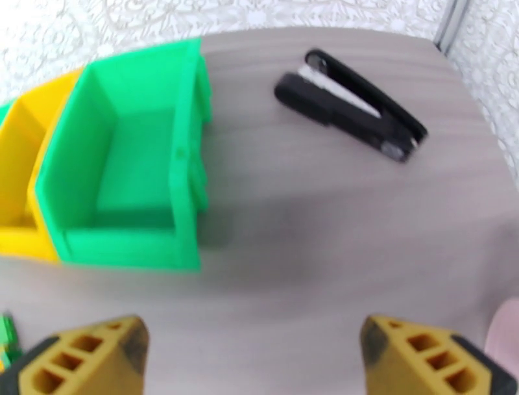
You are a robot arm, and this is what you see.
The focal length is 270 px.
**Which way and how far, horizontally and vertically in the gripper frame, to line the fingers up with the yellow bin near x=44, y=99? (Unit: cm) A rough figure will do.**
24 cm to the left and 9 cm up

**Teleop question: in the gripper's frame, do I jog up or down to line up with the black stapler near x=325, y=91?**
up

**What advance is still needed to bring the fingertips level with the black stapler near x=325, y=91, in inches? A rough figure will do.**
8 in

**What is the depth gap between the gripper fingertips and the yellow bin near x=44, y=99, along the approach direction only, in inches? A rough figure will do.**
7 in

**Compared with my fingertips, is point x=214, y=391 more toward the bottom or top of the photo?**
bottom

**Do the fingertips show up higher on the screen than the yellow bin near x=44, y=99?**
no

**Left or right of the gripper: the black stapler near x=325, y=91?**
right

